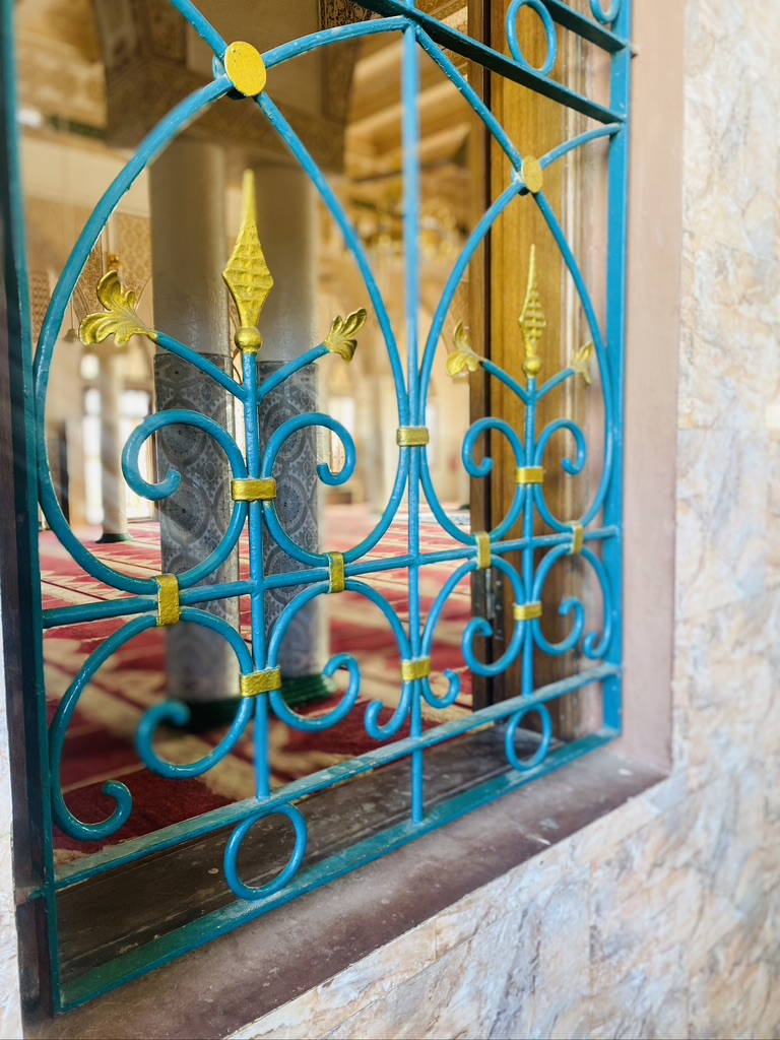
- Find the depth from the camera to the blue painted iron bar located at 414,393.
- ~1.26 m.
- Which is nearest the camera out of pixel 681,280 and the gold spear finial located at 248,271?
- The gold spear finial located at 248,271.
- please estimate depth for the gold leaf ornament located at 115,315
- ~1.00 m.
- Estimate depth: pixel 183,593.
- ~1.06 m.
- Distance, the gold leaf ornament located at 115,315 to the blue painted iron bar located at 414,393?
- ~0.39 m.
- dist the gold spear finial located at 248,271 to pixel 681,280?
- ~0.73 m.
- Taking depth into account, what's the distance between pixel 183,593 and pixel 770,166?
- ~1.27 m.
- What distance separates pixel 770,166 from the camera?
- ~1.72 m.
